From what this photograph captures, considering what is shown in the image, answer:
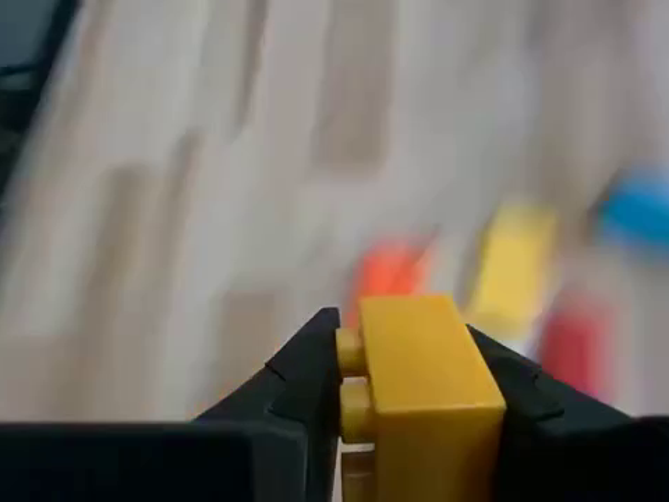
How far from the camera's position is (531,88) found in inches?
11.32

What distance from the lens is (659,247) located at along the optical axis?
24.4 cm

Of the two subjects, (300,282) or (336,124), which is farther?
(336,124)

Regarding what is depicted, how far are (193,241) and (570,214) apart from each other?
22.1 cm

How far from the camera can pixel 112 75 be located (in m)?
0.313

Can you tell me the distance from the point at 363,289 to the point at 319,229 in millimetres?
48

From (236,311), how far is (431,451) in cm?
19.8

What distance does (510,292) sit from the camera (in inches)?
8.54

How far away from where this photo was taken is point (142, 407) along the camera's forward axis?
23.9 centimetres

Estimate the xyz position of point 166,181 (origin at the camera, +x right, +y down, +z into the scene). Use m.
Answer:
(-0.104, -0.043, 0.283)

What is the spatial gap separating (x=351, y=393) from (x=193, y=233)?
218 millimetres

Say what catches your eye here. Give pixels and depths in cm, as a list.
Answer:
- studded yellow block (425, 384): 7.0 cm

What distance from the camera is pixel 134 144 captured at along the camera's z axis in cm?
29.3

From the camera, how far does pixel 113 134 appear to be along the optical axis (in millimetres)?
297

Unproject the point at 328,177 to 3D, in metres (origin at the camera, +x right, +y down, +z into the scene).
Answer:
(-0.004, -0.044, 0.276)

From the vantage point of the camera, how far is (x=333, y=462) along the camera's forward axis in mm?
81

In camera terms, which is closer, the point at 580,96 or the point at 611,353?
the point at 611,353
